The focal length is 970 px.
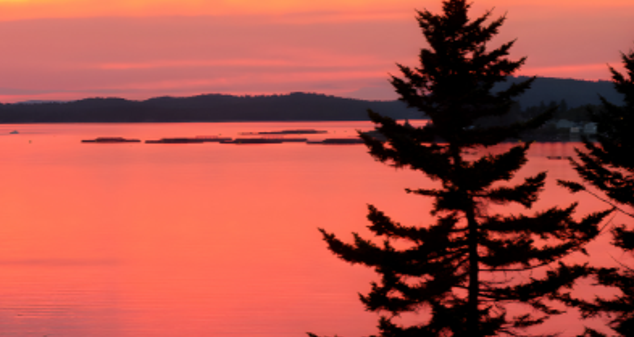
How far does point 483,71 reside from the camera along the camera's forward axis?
4376 cm

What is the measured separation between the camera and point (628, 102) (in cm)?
4938

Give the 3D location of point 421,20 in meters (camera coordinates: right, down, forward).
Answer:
(4.63, -6.65, 44.40)

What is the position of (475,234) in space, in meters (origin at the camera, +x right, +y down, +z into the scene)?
(6.72, 2.84, 42.95)

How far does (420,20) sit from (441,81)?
3206 mm

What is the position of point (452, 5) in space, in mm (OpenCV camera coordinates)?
(5885, -7164, 43741)

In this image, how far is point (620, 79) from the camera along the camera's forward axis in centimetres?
4953

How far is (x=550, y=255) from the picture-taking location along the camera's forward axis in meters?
44.6

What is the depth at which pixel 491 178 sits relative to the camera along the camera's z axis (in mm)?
42157

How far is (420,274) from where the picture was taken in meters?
44.3

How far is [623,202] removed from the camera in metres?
47.6

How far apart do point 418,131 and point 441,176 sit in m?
2.38

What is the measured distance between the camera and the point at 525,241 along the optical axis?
143 feet

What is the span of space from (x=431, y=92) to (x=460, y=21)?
132 inches

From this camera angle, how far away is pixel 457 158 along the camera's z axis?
4261cm

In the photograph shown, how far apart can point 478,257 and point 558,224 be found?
387cm

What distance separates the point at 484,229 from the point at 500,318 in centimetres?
387
